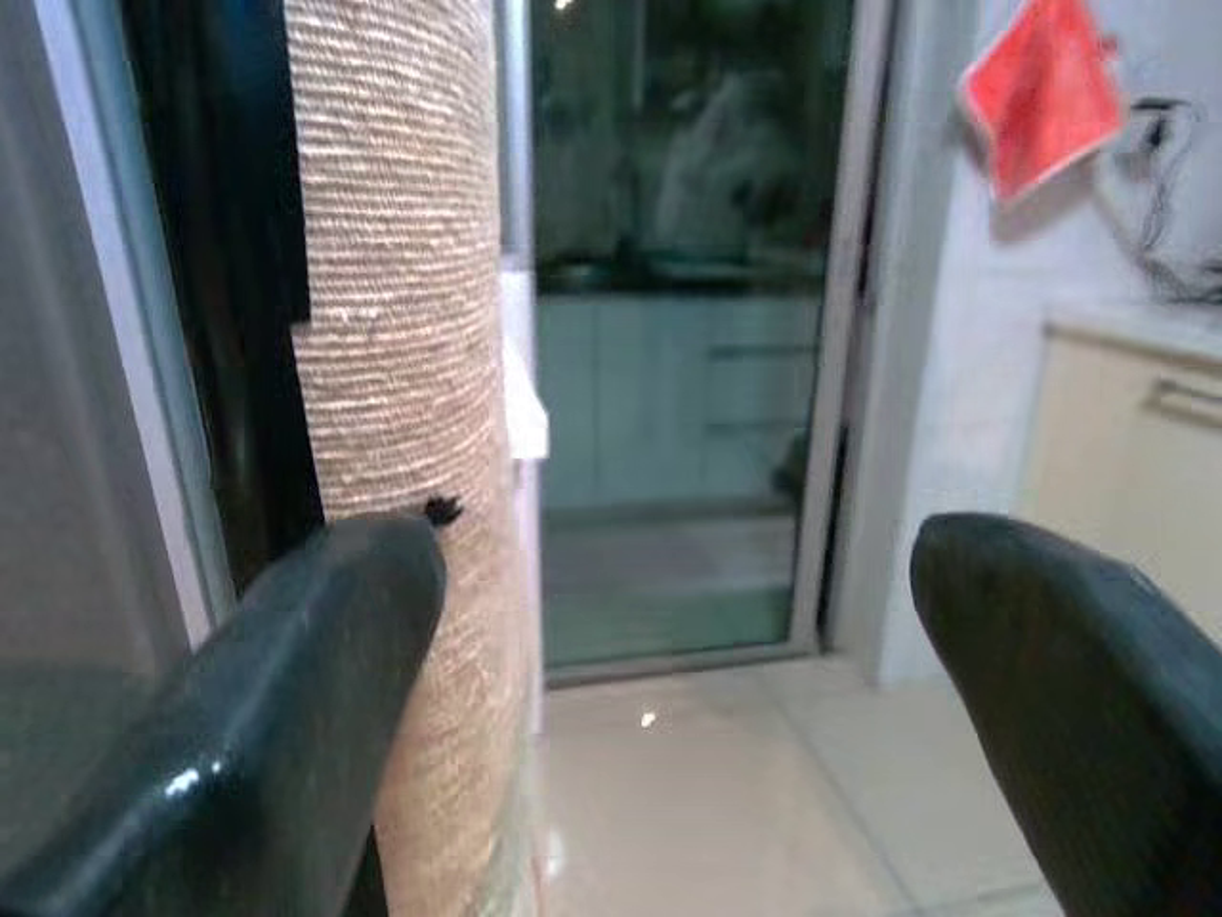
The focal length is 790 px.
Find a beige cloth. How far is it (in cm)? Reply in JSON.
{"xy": [392, 75], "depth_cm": 9.8}
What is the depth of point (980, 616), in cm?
8.8
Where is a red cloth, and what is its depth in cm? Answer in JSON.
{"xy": [1041, 94], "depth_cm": 106.1}
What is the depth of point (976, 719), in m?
0.089
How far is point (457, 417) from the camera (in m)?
0.111
